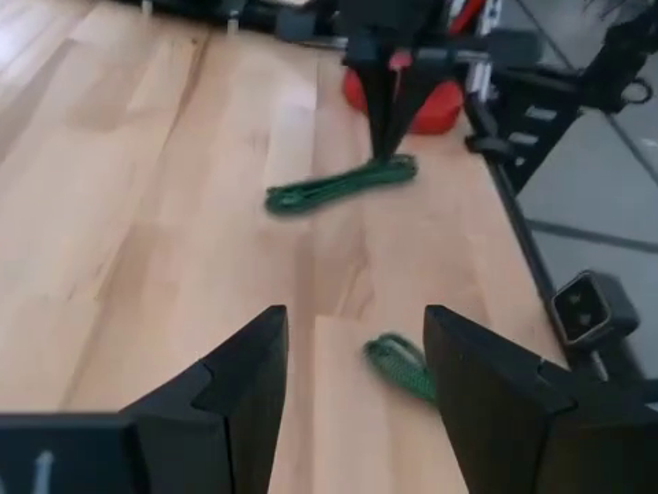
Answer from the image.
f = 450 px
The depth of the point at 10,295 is 10.6 inches.
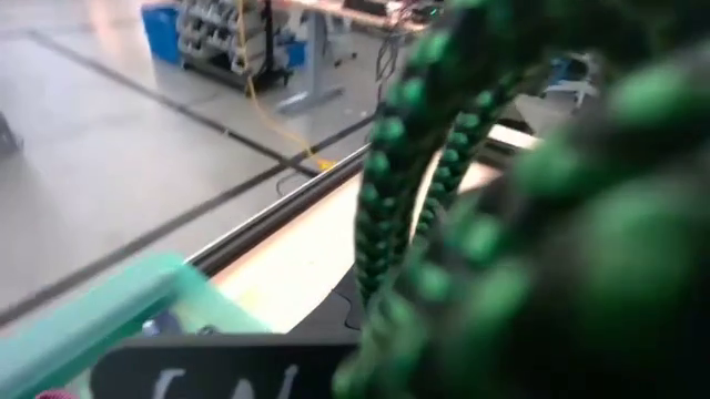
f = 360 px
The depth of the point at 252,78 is 111.6 inches.
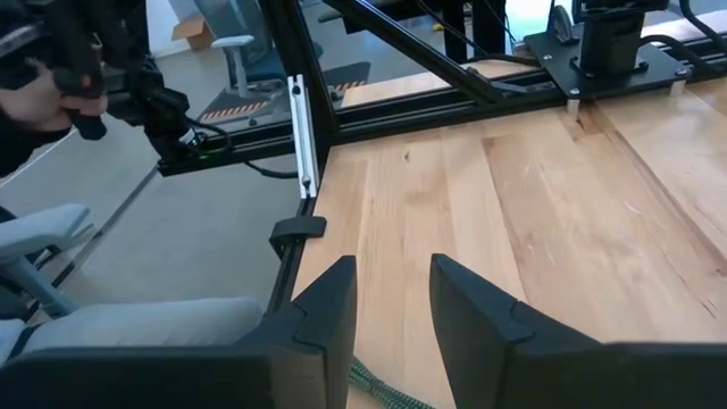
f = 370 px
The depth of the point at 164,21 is 188.7 inches.
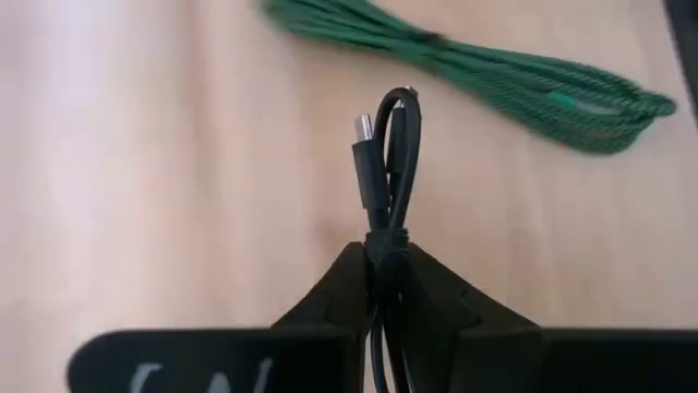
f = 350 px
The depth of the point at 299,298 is 5.7 inches.
